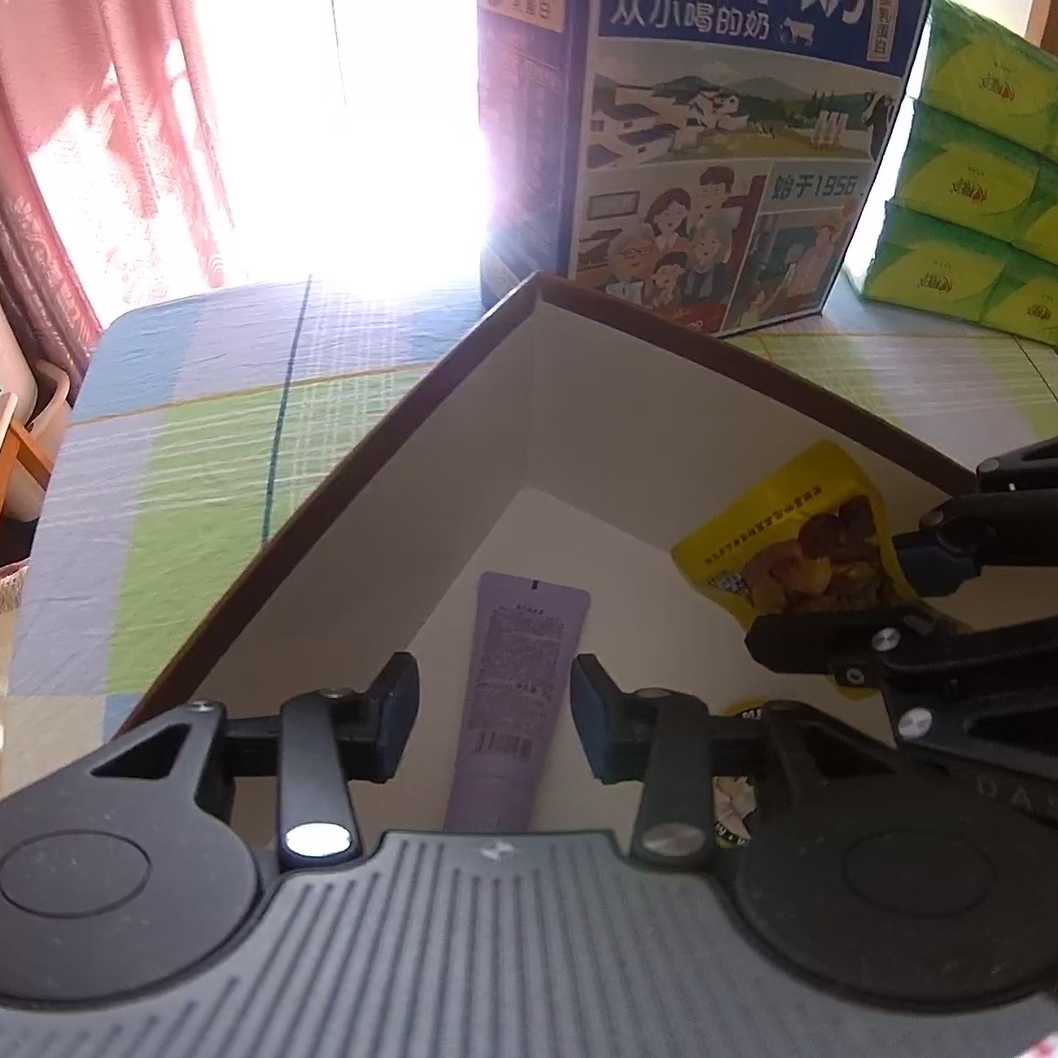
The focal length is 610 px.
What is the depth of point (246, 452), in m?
0.298
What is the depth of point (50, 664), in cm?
22.9
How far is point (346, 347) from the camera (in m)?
0.340
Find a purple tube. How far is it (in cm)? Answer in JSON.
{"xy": [510, 692], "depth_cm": 21.9}
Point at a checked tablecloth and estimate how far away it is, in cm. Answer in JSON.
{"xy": [183, 456], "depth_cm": 29.6}
